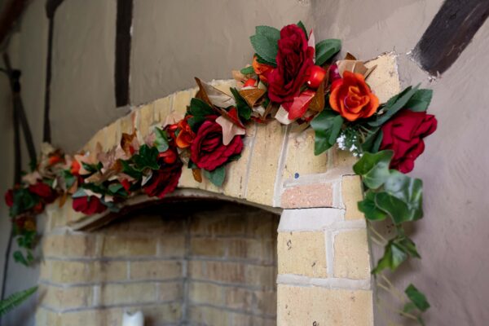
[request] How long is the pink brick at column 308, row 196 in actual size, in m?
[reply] It's about 0.1 meters long.
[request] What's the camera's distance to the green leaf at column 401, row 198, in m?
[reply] Close to 1.2 meters.
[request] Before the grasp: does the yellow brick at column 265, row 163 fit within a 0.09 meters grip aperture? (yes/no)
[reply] yes
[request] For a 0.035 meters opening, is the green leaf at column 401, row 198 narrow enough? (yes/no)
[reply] no
